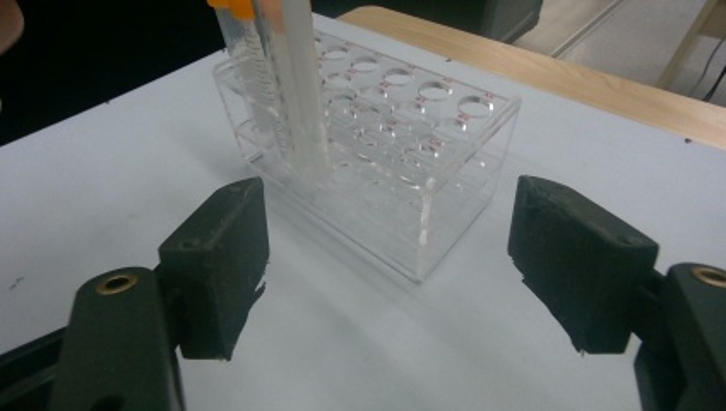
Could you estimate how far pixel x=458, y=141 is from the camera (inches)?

6.6 in

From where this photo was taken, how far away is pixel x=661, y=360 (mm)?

65 mm

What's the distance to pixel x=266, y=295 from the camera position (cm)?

19.8 cm

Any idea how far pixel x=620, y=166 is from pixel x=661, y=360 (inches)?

9.0 in

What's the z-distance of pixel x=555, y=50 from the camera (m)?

1.759 m

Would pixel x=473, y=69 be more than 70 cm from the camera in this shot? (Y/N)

N

